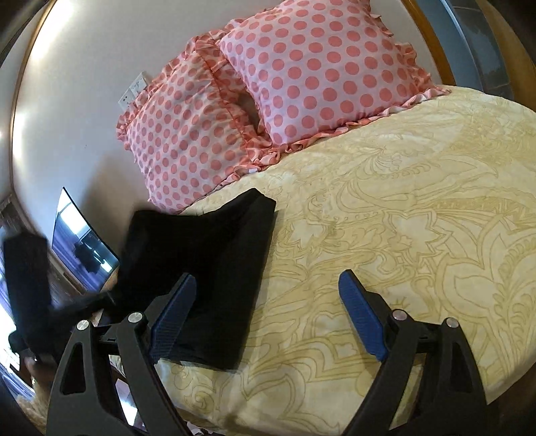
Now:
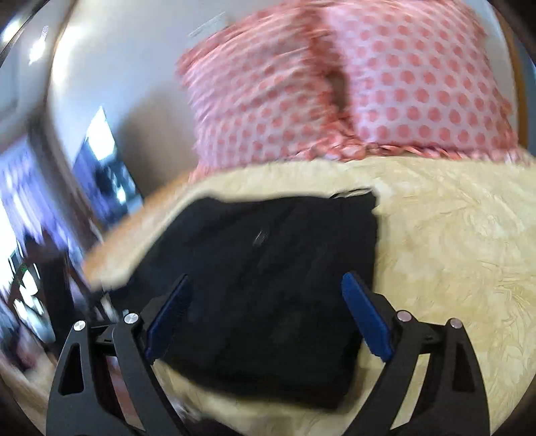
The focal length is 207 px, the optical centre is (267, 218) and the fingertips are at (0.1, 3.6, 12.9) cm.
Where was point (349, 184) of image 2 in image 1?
[265, 185]
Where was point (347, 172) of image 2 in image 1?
[264, 177]
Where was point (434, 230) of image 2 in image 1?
[331, 193]
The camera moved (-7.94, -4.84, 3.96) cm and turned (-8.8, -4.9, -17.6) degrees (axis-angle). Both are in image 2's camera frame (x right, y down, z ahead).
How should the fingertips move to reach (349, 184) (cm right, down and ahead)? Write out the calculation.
Match in image 1: (265, 185)
Lens distortion: too large to triangulate
Estimated depth ~ 29.6 cm
Right of the camera ~ 12.6 cm
Down from the camera ~ -5.3 cm
From the fingertips = (right, down, depth) - fingertips = (12.6, -5.3, 29.6) - (0.1, 3.6, 12.9) = (12.5, -8.9, 16.7) cm
If I closed now, would that point be between the fingertips? no
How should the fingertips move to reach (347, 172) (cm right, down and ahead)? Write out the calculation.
Match in image 1: (264, 177)
Lens distortion: too large to triangulate
Estimated depth ~ 32.7 cm
Right of the camera ~ 13.6 cm
Down from the camera ~ -7.9 cm
From the fingertips = (right, down, depth) - fingertips = (13.6, -7.9, 32.7) - (0.1, 3.6, 12.9) = (13.5, -11.5, 19.8) cm
If I closed now, would that point be between the fingertips? no
